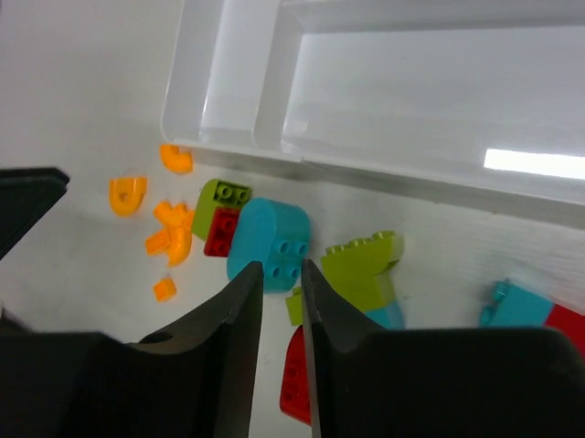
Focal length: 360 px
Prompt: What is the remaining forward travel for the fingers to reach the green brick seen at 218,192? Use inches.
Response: 4 inches

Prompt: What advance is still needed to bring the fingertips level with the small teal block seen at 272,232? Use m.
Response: 0.05 metres

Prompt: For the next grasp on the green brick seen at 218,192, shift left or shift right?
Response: left

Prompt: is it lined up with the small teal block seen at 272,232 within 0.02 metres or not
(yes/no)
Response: no

